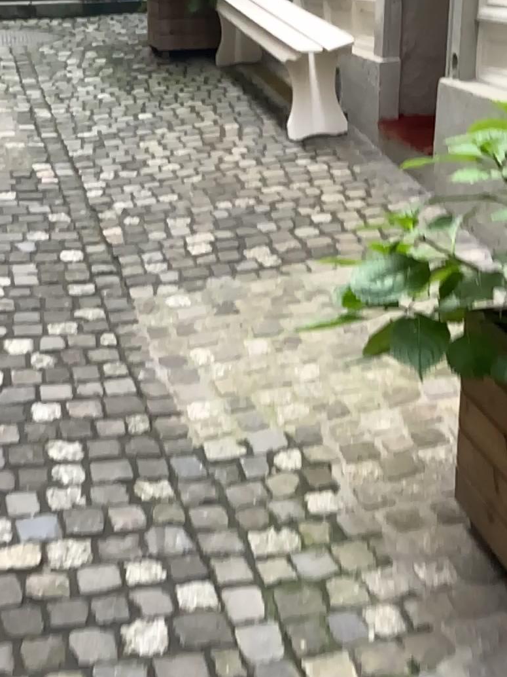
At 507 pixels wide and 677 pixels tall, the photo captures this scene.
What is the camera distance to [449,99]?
4.03 meters

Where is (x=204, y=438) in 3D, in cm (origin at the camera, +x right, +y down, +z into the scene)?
(-13, 26, 277)

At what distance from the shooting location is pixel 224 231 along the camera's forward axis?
405 centimetres

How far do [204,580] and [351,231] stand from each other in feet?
6.78

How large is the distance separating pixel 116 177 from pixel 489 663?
3.10 metres

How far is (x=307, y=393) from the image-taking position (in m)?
2.98

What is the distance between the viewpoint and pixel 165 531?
2.41m

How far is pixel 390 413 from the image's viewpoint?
2.89m

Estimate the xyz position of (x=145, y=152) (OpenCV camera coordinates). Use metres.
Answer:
(-0.51, -0.88, 4.95)

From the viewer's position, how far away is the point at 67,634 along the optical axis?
208 centimetres

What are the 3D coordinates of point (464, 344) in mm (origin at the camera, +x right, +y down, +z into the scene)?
(415, 12, 2102)

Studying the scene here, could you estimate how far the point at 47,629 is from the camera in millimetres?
2083

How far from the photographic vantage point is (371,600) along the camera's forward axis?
220 centimetres

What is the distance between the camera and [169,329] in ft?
10.9
